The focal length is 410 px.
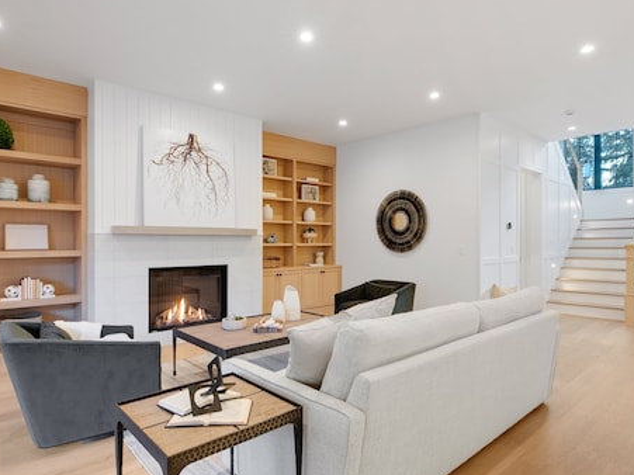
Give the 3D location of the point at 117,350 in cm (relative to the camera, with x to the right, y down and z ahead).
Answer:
(-126, 71, 258)

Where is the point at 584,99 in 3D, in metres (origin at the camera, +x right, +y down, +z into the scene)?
(3.18, -1.65, 4.78)

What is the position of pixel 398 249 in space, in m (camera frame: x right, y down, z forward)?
(1.25, 0.18, 6.20)

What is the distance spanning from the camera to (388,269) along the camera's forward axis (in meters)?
6.36

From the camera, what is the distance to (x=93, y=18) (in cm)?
312

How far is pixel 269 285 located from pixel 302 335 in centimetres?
435

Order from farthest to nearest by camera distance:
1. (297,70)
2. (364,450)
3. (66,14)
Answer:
(297,70)
(66,14)
(364,450)

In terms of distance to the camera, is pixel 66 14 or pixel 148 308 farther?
pixel 148 308

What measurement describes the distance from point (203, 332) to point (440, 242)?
3.54 meters

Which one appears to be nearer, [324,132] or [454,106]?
[454,106]

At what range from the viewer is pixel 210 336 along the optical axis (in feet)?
11.3

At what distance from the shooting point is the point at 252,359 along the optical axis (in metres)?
4.25

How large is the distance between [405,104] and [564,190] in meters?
4.46

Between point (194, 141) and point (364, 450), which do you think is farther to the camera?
point (194, 141)

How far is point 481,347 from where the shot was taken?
2183mm

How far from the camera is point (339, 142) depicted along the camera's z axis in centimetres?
705

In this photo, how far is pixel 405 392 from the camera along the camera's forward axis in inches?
68.1

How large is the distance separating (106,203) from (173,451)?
3.75 metres

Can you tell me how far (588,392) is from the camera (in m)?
3.24

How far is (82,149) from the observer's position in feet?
14.9

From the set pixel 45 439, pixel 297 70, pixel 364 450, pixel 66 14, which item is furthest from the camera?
pixel 297 70

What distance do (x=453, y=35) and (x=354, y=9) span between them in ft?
3.01

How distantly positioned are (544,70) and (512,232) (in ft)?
8.57
